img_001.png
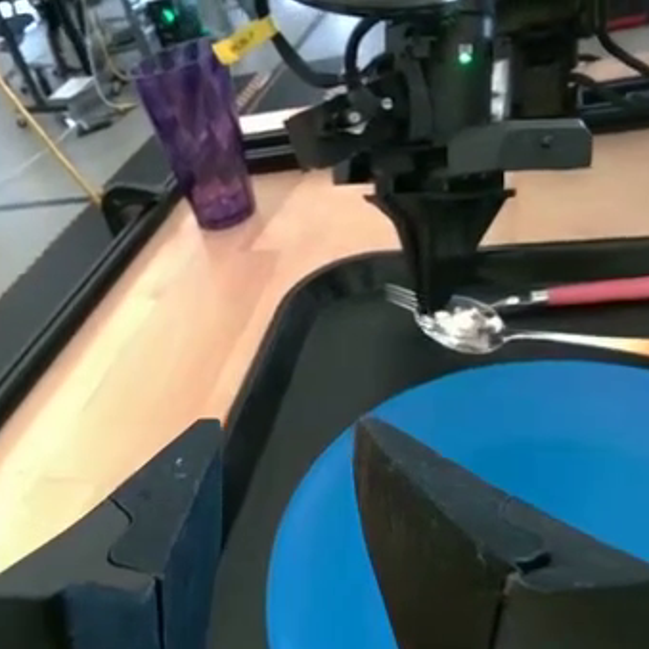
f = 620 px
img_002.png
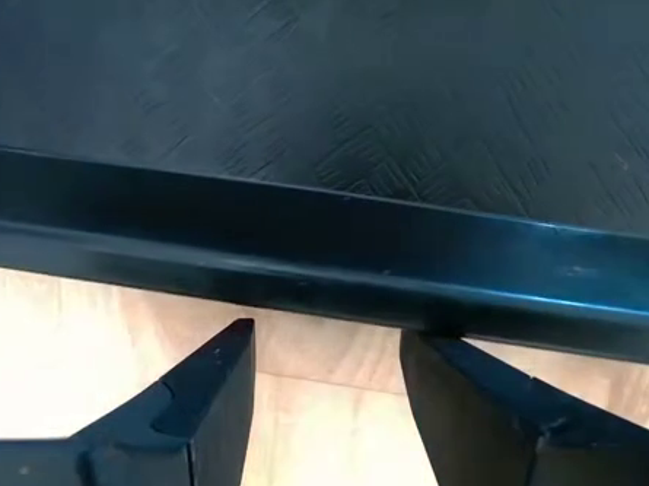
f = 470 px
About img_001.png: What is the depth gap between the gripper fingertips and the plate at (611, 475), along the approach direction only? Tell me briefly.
6.1 in from the fingertips.
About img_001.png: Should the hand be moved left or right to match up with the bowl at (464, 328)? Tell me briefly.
Right, no doubt.
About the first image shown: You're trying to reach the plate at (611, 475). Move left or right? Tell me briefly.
Easy: right.
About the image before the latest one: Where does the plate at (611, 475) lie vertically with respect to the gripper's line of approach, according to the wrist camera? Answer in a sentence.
Shift 3.9 in down to line up.
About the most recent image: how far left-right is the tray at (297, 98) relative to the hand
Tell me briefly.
Probably 0.3 in to the left.
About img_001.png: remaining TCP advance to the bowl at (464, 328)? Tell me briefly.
Approximately 10.8 in.
